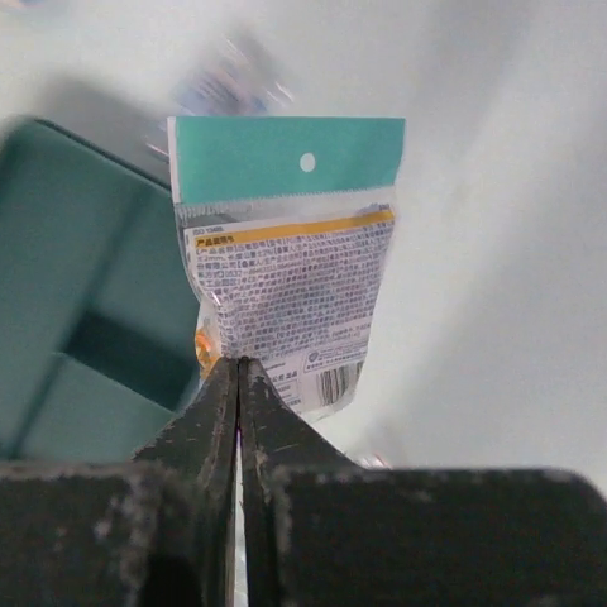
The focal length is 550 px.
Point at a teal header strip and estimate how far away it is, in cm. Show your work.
Pixel: (245, 157)
Opposite edges: (172, 160), (400, 160)
Span in pixels = 400 − 172 = 228 px
Physical span ≈ 6.3 cm
Depth = focal length × physical span / span in pixels = 550 × 6.3 / 228 = 15.2 cm
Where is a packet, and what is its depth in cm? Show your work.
Pixel: (282, 180)
Opposite edges: (186, 268), (382, 269)
Span in pixels = √((382 − 186)² + (269 − 268)²) = 196 px
Physical span ≈ 5.7 cm
Depth = focal length × physical span / span in pixels = 550 × 5.7 / 196 = 16.0 cm
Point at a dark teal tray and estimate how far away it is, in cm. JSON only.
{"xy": [44, 373], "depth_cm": 31.8}
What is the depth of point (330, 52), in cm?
29.9
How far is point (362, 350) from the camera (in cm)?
17.1
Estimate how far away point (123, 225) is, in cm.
30.9
